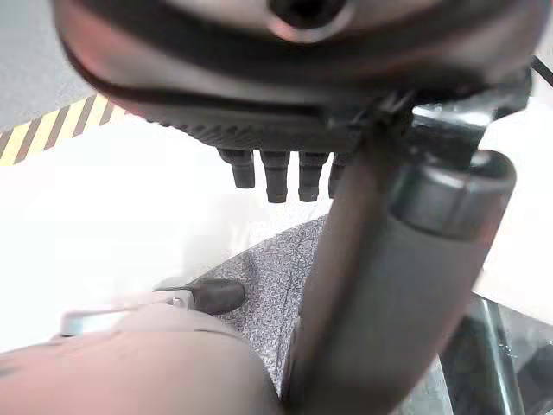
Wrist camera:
Determine the distance from the spot at pixel (469, 193) to the spot at pixel (423, 355). (in millimeters) Number only.
39
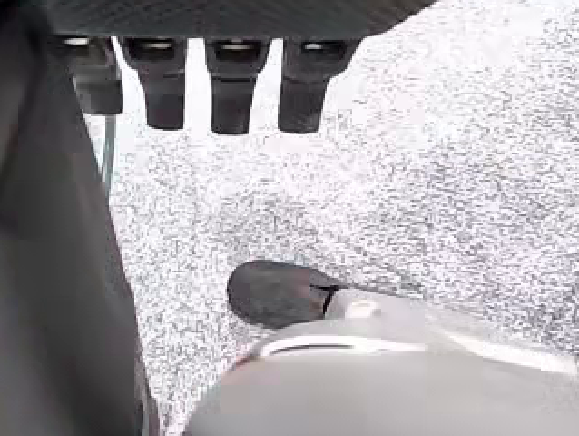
Determine the distance from the spot at pixel (115, 9) to the spot at pixel (565, 420). (in millimeters) Number only.
111
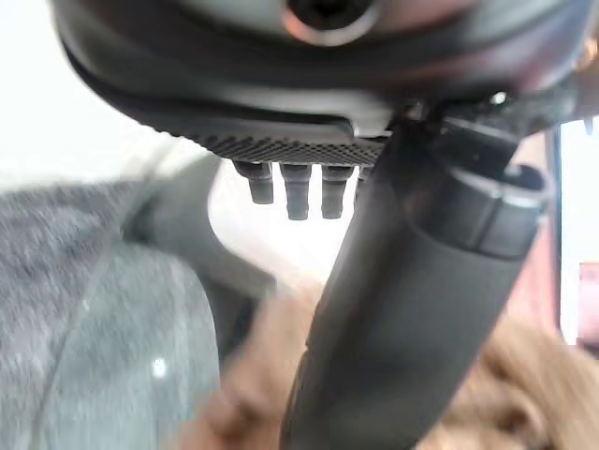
Determine the distance from the spot at pixel (408, 436) to the spot at pixel (530, 111). (in millimeters) Number only.
74
